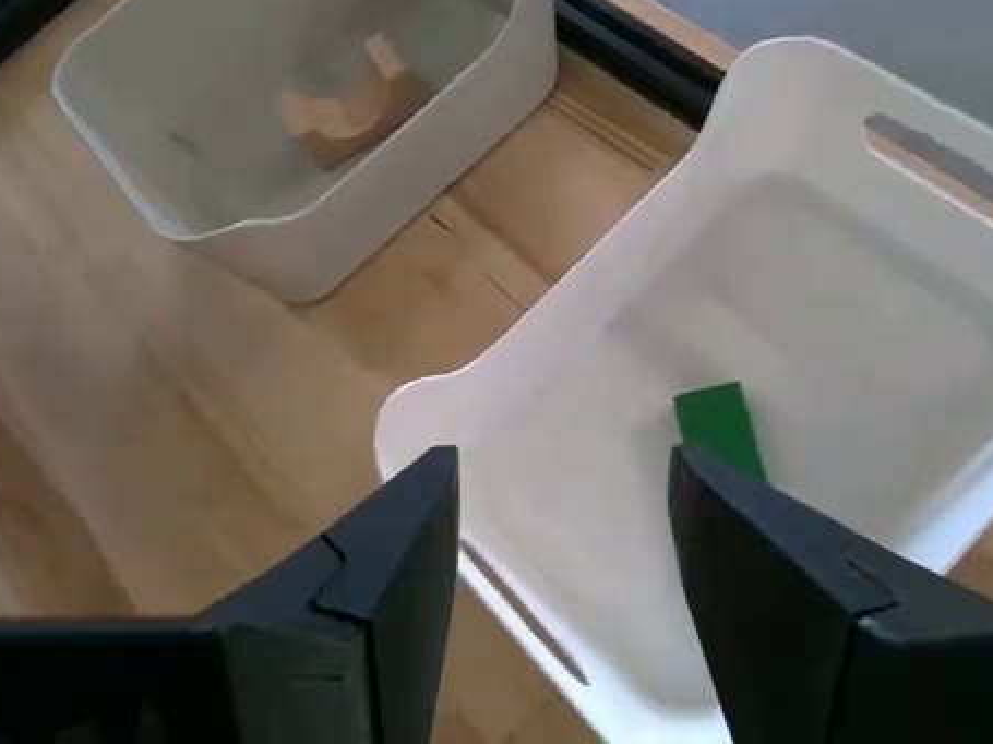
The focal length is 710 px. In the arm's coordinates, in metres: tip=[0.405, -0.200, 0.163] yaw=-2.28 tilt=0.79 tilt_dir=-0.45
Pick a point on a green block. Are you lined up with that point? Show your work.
Green block: pixel (716, 430)
Going straight down, the gripper lands at: (649, 577)
Offset right in the picture ≈ 0.028 m
Offset up in the picture ≈ 0.048 m
Picture right, in the arm's axes = (cos(yaw), sin(yaw)) = (cos(-2.28), sin(-2.28)) = (-0.651, -0.759)
Picture up, in the arm's axes = (-sin(yaw), cos(yaw)) = (0.759, -0.651)
Move = offset right * picture right + offset up * picture up = 0.028 * (-0.651, -0.759) + 0.048 * (0.759, -0.651) = (0.018, -0.053) m
New position = tip + move = (0.405, -0.200) + (0.018, -0.053) = (0.423, -0.253) m
Distance to move = sqrt(0.018^2 + (-0.053)^2) = 0.056 m
Lined up (within 0.02 m)? 0.056 >= 0.02, so no
